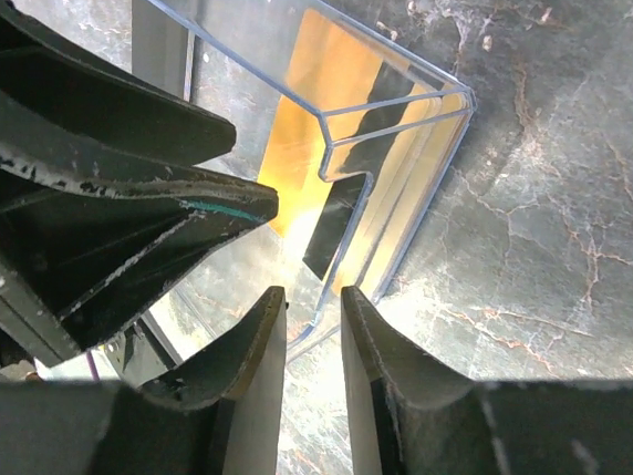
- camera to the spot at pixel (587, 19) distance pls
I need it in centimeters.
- 11.1 cm
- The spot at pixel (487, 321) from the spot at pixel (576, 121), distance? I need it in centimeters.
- 6.8 cm
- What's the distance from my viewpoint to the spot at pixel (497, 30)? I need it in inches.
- 5.0 in
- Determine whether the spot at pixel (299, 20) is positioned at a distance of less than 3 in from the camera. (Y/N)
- N
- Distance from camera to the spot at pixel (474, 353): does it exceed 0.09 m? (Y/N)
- Y
